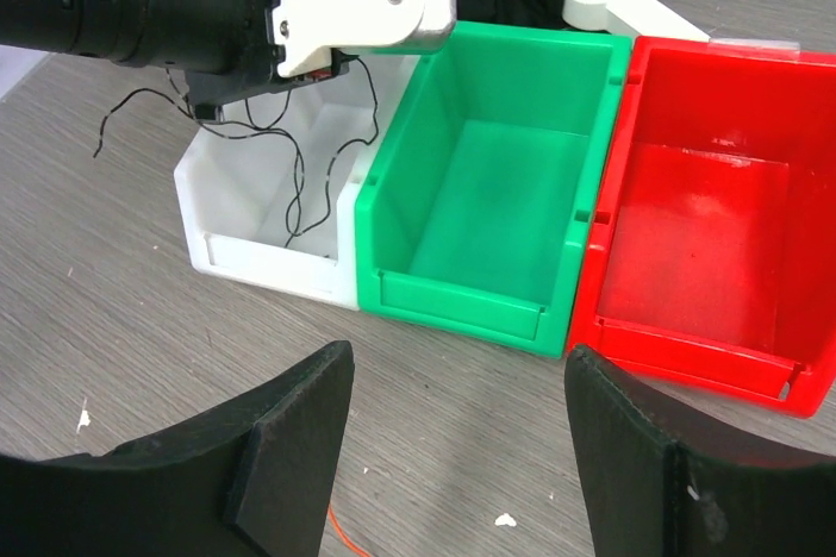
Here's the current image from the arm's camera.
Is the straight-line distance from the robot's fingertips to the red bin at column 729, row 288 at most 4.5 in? no
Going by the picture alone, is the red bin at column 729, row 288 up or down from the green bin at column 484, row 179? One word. down
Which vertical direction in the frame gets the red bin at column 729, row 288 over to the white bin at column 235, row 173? up
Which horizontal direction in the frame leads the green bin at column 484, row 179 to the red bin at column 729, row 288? right
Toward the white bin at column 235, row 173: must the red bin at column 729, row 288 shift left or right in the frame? left
